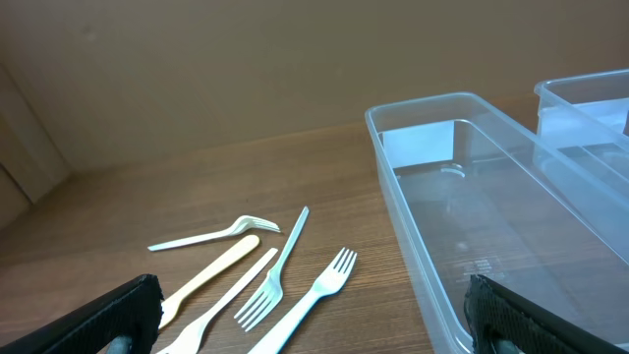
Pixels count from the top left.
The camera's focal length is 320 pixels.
(1) How far ahead along the tool axis is the white handle @ column 248, row 244 from the TCP?
Solution: Looks like 22.5 centimetres.
(2) lateral delta fingertips to the white handle @ column 248, row 244
Solution: 7.7 centimetres to the left, approximately.
